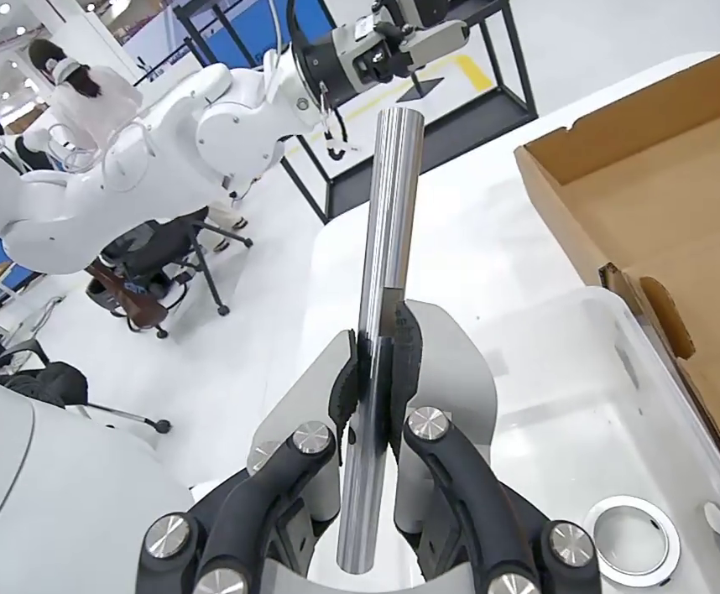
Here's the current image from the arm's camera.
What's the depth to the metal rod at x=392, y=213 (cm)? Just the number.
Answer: 11.8
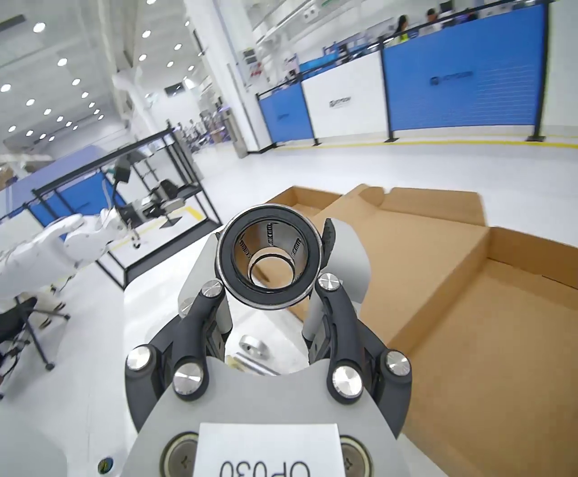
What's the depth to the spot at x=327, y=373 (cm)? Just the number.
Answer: 6.2
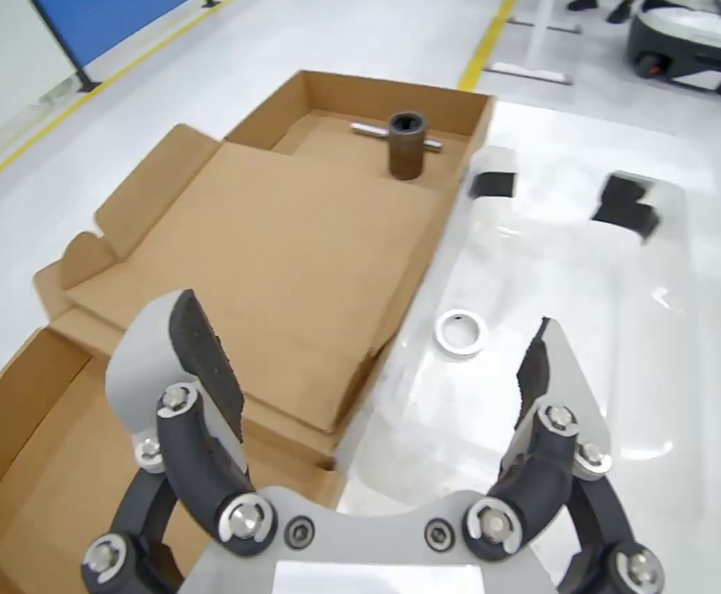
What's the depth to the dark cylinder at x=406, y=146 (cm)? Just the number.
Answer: 42.7
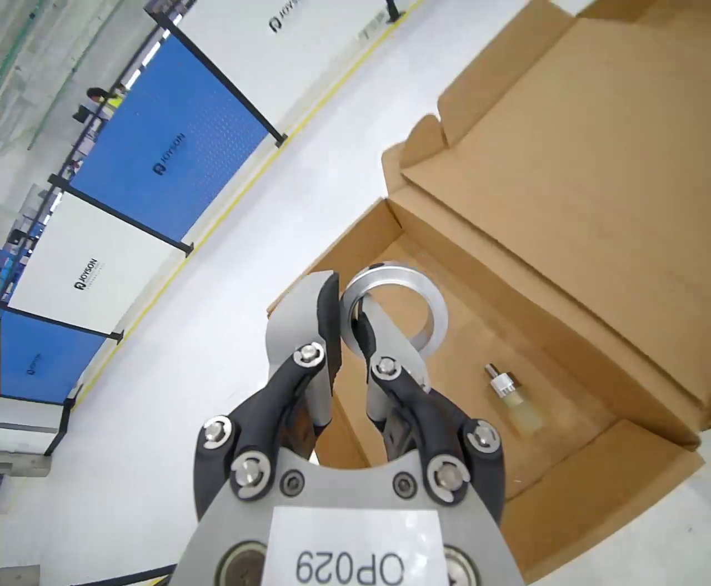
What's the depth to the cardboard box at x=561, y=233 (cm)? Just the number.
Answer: 20.1
